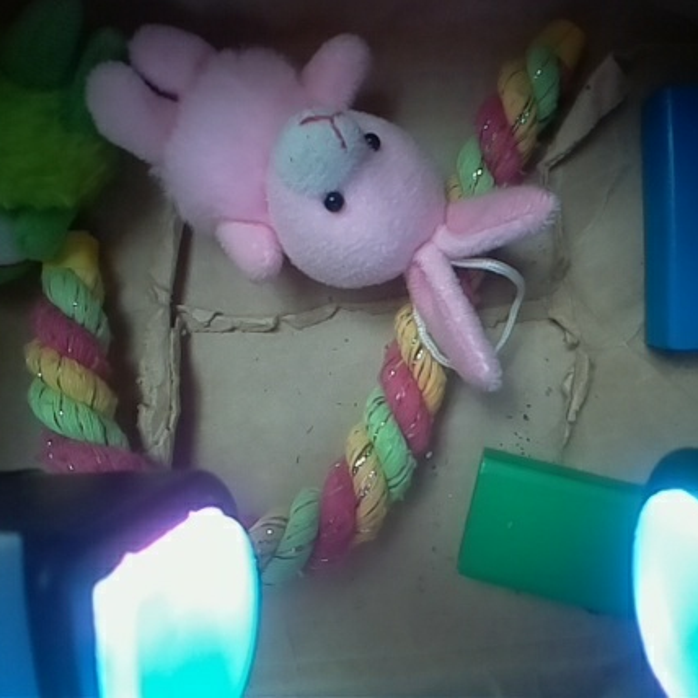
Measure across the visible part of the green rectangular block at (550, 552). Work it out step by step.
Physical span ≈ 3.5 cm
Endpoints: (540, 597), (571, 469)
Apparent span = √((571 - 540)² + (597 - 469)²) = 132 px
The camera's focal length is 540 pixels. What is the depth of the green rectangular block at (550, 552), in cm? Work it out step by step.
Depth = focal length · physical span / apparent span = 540 · 3.5 / 132 = 14.3 cm
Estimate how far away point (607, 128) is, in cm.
14.7
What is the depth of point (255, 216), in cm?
13.0
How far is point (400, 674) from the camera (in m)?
0.150
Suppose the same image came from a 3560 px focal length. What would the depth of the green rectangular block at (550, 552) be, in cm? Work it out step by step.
Depth = focal length · physical span / apparent span = 3560 · 3.5 / 132 = 94.4 cm
